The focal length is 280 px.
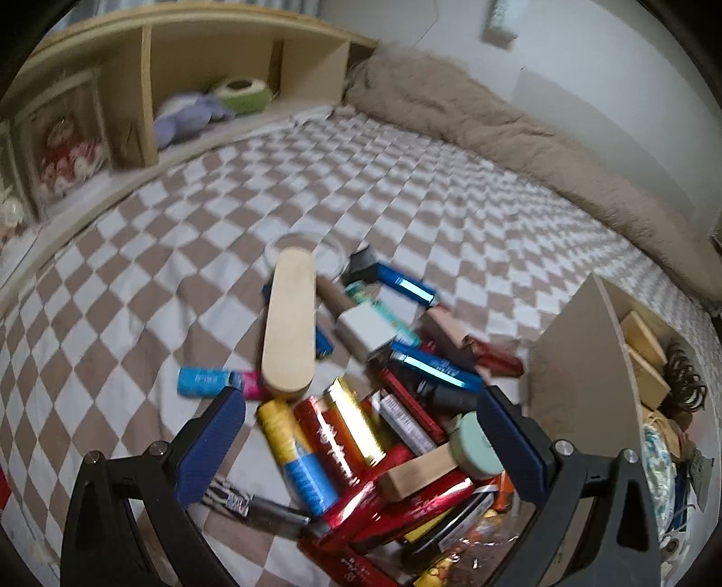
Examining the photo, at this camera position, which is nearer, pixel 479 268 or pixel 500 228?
pixel 479 268

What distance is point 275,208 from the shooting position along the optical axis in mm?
312

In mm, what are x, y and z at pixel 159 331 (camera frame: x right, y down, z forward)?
(-152, 16, 172)

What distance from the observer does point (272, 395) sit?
16.6cm

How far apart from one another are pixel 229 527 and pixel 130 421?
0.309ft

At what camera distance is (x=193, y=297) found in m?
0.200

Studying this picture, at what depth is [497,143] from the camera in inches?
26.23

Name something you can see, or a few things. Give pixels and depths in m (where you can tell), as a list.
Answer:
- checkered bedspread [405, 181]: 0.450 m
- mint round jar [474, 445]: 0.147 m
- wooden shelf [203, 68]
- long wooden board [290, 330]: 0.183 m
- beige open box [581, 375]: 0.151 m

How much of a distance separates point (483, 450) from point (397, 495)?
65 mm

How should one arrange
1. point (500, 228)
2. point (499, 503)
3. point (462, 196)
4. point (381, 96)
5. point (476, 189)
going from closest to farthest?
point (499, 503) → point (500, 228) → point (462, 196) → point (476, 189) → point (381, 96)

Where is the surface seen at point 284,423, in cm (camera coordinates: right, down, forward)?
(-4.4, 6.8, 15.3)

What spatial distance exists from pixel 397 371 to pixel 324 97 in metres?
0.933

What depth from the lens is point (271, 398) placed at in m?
0.167

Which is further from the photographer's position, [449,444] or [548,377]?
[548,377]

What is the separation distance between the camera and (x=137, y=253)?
21.7 centimetres

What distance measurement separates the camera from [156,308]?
18.5 cm

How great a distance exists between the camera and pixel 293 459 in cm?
14.0

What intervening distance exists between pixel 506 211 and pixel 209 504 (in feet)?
1.954
